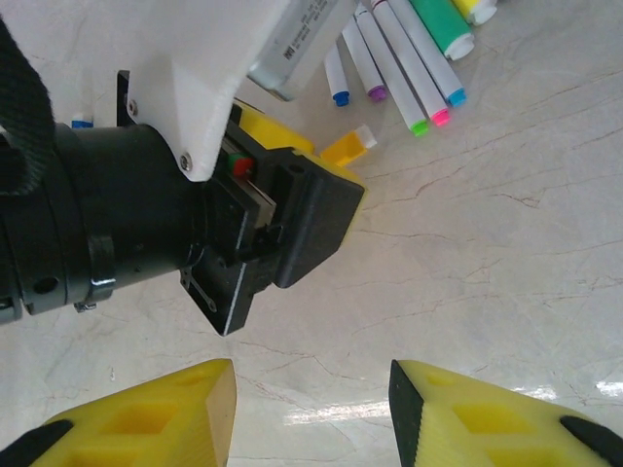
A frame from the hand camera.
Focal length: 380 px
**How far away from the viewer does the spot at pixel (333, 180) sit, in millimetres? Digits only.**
145

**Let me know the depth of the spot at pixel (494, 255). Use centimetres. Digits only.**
20

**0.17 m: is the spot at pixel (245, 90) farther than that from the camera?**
Yep.

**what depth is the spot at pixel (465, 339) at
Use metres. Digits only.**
0.21

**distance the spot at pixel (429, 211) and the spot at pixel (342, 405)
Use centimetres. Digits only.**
13

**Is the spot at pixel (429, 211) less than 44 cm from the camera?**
Yep.

